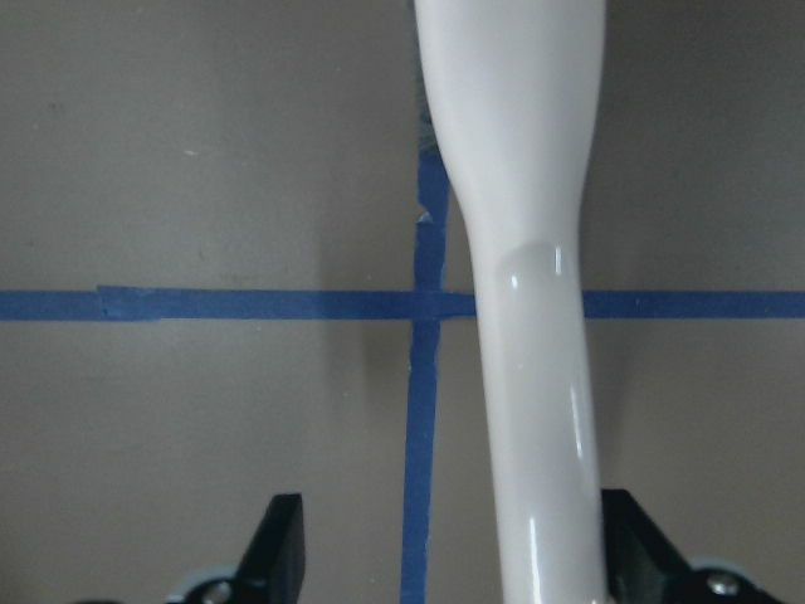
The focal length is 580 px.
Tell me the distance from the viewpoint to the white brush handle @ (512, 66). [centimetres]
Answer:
11.6 centimetres
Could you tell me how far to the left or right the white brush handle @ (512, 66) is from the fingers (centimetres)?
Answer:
1.0 centimetres right
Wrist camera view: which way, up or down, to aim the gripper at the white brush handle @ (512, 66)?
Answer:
Up
